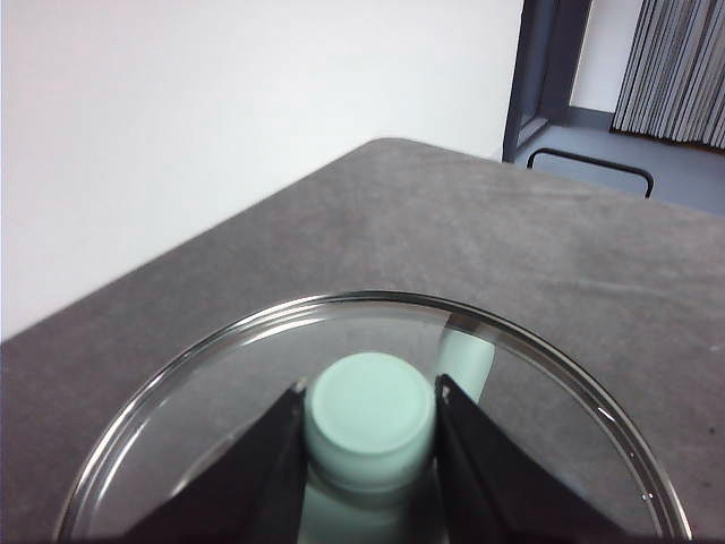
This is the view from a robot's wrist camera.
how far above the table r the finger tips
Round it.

~22 centimeters.

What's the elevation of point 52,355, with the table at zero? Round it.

~0 centimeters.

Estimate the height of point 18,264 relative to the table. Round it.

~6 centimeters.

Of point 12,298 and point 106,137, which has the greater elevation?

Point 106,137.

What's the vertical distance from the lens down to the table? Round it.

~32 centimeters.

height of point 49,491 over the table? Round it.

~0 centimeters.

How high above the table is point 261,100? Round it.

~12 centimeters.

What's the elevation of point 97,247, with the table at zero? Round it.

~4 centimeters.

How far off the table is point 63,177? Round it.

~12 centimeters.

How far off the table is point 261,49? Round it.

~18 centimeters.

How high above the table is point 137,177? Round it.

~9 centimeters.

